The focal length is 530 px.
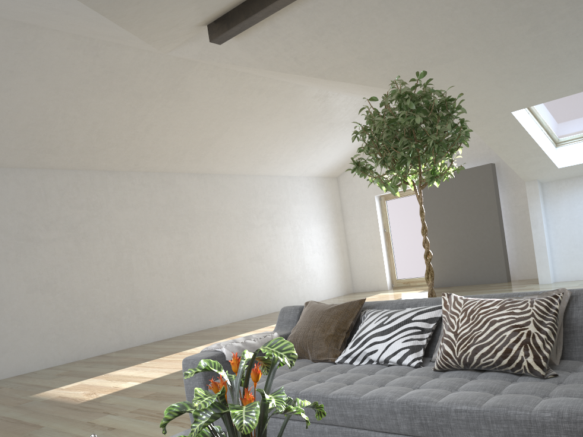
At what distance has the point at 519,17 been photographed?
5.30 metres

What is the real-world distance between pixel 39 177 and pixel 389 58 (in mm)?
5072

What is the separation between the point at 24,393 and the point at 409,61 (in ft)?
18.3

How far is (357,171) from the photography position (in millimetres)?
3301

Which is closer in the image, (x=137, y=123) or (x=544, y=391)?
(x=544, y=391)

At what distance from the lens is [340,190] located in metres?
12.6

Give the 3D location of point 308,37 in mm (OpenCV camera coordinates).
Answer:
(196, -1998, 6047)

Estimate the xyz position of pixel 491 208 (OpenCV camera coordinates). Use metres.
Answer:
(3.75, -0.20, 9.69)

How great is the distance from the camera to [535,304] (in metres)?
2.09

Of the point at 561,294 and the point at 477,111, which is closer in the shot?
the point at 561,294

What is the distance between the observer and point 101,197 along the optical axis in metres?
8.34

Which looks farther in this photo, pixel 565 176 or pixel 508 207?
pixel 508 207

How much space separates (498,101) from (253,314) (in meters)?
5.85

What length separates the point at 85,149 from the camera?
7.79 metres

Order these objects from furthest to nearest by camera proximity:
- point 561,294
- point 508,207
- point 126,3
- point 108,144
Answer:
1. point 508,207
2. point 108,144
3. point 126,3
4. point 561,294

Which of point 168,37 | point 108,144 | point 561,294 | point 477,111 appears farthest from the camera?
point 108,144

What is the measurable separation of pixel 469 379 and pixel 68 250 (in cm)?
696

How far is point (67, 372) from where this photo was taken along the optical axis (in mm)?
6660

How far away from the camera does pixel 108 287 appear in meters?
8.16

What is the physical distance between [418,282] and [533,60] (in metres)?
6.38

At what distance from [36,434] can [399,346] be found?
2920 millimetres

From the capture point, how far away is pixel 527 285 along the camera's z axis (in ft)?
28.2

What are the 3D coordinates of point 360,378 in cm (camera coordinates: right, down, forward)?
(32, 75, 240)
